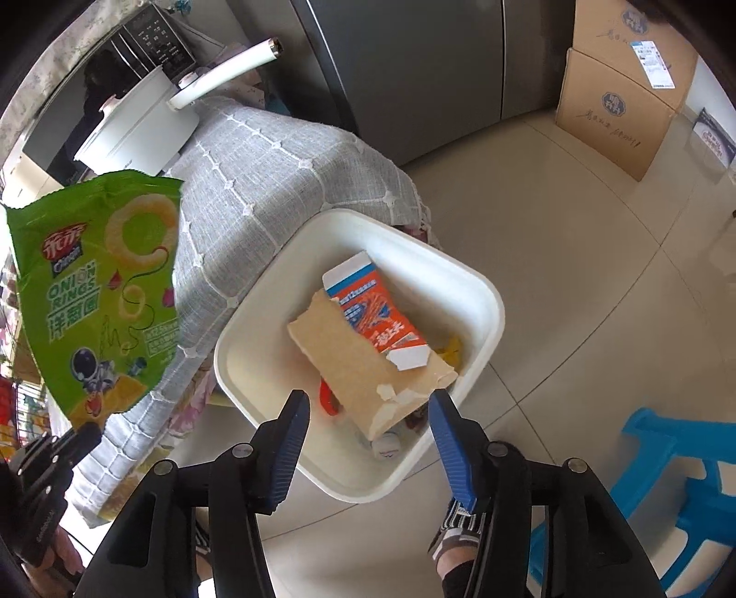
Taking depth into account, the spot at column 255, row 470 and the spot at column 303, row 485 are 48.2 centimeters apart.
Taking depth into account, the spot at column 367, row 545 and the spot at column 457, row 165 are 83.6 centimeters apart.
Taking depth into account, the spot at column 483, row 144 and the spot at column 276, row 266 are 64.8 centimeters apart.
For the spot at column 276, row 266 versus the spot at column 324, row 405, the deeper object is the spot at column 324, row 405.
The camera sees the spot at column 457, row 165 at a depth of 58.5 centimeters.
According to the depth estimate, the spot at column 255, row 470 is 6.7 centimeters from the camera.
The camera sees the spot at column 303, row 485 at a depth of 45.9 centimeters.
